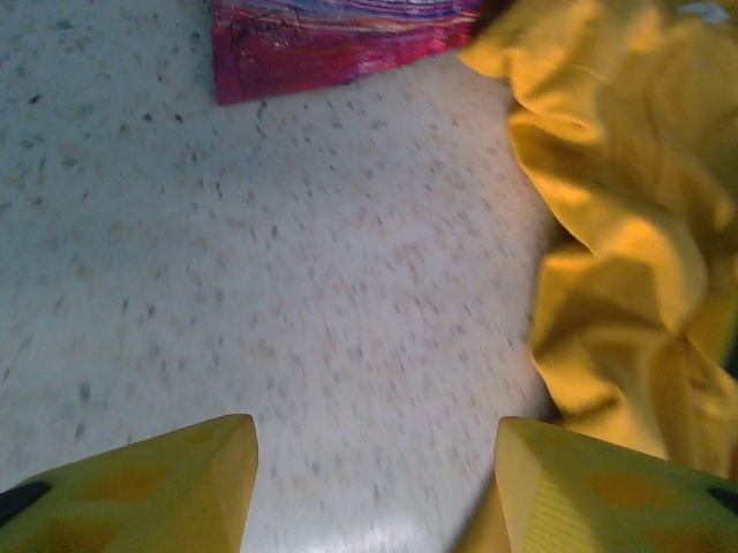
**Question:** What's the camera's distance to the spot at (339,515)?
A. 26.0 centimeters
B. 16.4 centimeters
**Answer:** B.

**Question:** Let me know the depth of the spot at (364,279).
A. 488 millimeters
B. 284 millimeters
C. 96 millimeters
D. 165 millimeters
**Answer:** D.

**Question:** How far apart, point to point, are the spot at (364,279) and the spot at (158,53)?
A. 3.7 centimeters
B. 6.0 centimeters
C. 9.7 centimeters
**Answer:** C.

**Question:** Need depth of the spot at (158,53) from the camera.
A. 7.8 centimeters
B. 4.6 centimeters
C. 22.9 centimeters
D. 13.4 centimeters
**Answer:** D.

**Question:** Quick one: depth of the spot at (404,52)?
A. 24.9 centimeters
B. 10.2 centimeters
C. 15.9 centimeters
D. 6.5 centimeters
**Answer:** C.

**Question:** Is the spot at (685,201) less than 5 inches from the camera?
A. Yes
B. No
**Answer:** B.

